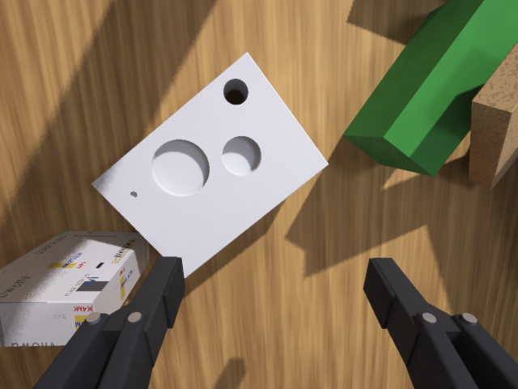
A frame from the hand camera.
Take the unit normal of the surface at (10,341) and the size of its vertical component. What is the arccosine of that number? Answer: 1°
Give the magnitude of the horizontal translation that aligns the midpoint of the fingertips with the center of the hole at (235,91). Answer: 95 millimetres
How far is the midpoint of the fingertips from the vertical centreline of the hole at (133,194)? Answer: 88 millimetres
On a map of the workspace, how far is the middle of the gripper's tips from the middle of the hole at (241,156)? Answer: 58 millimetres
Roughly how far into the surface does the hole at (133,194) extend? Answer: 4 millimetres
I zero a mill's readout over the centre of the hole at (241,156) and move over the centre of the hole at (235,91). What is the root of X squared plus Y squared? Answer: 37 millimetres
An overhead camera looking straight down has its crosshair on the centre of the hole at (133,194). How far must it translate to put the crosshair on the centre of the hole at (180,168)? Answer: 33 millimetres
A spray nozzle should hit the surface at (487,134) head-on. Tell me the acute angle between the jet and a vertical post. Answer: 90°
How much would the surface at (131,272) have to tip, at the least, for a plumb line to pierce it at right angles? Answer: 90°
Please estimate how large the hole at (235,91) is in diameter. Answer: 15 millimetres
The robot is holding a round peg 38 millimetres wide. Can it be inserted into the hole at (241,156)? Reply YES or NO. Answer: NO
